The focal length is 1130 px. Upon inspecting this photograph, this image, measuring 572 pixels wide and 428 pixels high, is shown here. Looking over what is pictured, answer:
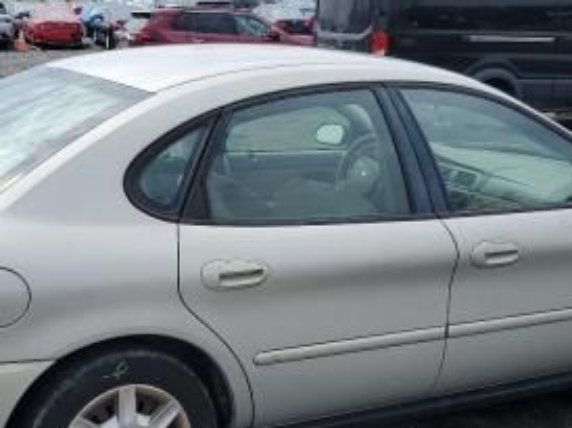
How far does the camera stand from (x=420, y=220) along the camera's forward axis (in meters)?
3.96

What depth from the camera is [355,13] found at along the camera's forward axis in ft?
44.1

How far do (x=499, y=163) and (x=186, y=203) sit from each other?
139 centimetres

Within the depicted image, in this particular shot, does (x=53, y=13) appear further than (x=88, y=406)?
Yes

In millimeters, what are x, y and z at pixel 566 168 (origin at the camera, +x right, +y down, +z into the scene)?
(1079, -172, 4469)

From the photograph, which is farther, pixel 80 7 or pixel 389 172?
pixel 80 7

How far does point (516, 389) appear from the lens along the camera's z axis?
14.1ft

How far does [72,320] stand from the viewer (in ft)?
10.5

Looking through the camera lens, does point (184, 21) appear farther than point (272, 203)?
Yes

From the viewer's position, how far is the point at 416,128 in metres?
4.07

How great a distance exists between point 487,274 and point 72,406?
1.62 meters

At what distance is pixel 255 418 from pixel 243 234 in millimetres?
609

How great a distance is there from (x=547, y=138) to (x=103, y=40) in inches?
1404

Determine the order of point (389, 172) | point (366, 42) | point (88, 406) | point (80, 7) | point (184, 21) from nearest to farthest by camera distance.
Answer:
point (88, 406), point (389, 172), point (366, 42), point (184, 21), point (80, 7)

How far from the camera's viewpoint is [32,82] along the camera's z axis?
4.15m

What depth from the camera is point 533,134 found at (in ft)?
14.5

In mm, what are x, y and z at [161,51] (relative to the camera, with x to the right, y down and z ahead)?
(-477, -621, 4349)

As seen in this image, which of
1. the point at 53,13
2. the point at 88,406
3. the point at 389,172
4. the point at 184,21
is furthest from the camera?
the point at 53,13

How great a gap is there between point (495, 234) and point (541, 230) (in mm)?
233

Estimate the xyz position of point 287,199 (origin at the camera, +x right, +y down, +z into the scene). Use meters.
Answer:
(0.00, -0.05, 3.75)

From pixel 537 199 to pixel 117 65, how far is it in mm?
1643

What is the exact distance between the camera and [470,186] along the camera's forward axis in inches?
164

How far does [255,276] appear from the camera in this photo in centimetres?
353
